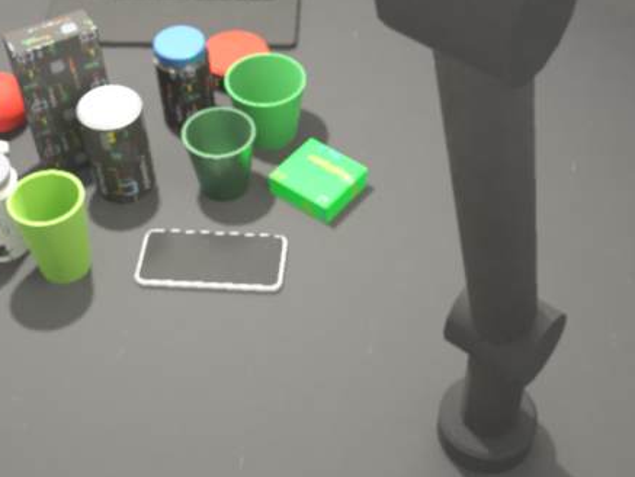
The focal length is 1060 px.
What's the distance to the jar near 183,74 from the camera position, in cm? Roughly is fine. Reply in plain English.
I'd say 119 centimeters.
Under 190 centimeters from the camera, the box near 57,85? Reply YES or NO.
YES
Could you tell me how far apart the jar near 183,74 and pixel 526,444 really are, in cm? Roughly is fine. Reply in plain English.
About 56 centimeters, straight-line.
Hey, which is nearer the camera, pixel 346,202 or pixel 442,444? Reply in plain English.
I'd say pixel 442,444.
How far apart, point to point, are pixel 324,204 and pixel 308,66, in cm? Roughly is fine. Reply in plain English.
About 26 centimeters.
